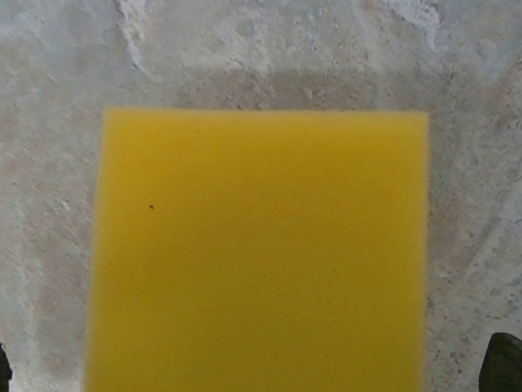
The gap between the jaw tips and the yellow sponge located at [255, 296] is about 1.3cm.
